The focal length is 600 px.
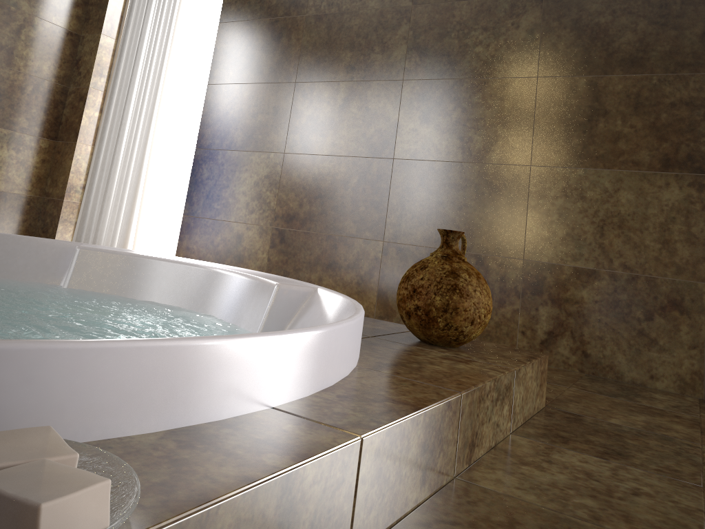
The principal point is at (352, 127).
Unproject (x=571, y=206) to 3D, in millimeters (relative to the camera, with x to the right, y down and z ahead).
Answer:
(806, 289, 2188)

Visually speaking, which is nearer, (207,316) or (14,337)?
(14,337)

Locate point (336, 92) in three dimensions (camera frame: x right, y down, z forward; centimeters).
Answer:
(-8, -17, 282)

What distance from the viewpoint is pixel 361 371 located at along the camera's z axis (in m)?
0.99

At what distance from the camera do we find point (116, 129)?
3443mm

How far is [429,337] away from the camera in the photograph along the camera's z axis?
4.48 ft

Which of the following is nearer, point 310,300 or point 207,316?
point 310,300

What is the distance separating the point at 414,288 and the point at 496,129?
1.17 metres

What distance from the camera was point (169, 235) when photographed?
3.93m

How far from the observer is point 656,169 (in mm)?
2081

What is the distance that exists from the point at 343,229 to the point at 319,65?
0.81 m

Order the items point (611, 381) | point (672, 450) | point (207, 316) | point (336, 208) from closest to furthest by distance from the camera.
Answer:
point (672, 450), point (207, 316), point (611, 381), point (336, 208)

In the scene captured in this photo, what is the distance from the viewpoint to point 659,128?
2.11 m

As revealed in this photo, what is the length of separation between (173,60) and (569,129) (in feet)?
9.11

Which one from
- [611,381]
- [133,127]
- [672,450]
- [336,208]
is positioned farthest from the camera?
[133,127]

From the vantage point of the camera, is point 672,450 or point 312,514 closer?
point 312,514

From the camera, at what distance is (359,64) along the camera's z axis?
279 cm

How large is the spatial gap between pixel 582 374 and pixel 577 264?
36cm

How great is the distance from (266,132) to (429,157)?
2.91ft

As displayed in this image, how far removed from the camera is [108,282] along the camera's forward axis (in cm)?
187

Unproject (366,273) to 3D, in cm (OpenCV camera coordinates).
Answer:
(6, 62, 253)

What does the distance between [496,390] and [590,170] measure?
4.22ft

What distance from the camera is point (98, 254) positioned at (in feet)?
6.25
